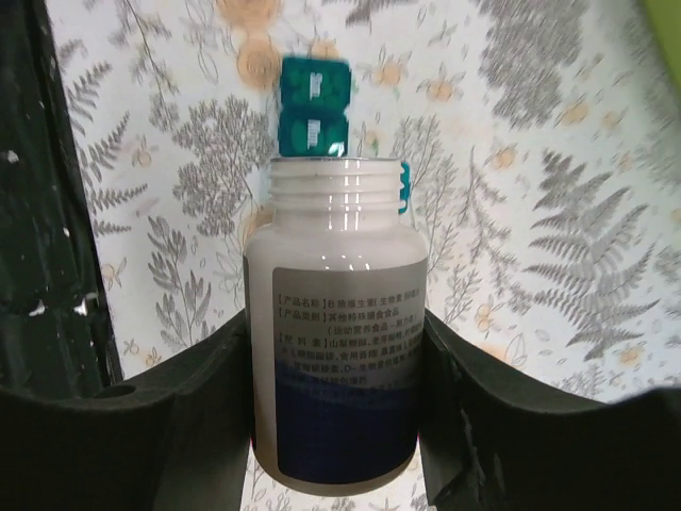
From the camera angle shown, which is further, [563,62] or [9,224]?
[563,62]

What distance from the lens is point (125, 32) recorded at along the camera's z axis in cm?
24.1

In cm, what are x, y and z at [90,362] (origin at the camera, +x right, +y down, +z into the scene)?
(-16.0, 6.6, 26.6)

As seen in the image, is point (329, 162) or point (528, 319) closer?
point (329, 162)

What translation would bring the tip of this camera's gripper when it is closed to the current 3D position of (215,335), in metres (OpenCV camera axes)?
(-0.032, 0.001, -0.038)

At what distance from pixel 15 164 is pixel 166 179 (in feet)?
0.289

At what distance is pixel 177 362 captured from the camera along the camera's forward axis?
92 mm

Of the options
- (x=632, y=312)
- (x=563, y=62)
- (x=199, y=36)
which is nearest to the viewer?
(x=199, y=36)

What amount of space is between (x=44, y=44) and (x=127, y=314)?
0.541 ft

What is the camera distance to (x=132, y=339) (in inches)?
10.37

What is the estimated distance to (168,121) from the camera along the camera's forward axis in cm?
25.0

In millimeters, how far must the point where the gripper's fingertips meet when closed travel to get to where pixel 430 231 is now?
148

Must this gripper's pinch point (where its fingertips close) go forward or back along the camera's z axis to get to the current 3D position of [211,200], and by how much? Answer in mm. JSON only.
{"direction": "forward", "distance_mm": 110}

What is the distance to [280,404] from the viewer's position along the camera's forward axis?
0.339 feet

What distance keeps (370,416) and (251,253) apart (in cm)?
4.9

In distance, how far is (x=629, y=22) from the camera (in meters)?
0.277

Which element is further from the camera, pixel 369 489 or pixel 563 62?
pixel 563 62

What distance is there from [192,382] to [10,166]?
24.9 centimetres

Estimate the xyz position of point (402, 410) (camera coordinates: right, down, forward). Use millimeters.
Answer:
(16, 39, 107)

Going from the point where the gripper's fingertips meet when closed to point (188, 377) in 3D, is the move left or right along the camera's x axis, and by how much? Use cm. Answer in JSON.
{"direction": "left", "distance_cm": 2.9}

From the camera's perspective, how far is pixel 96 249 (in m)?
0.258

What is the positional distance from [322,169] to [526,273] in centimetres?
23.9

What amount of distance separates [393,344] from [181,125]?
21.3 cm

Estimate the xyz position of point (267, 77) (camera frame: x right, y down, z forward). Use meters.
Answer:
(-0.045, -0.112, 0.254)

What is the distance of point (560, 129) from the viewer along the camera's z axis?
0.281m

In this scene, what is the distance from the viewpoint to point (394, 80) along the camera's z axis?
0.263 m

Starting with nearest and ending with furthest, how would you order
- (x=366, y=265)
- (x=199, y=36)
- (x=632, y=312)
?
(x=366, y=265) → (x=199, y=36) → (x=632, y=312)
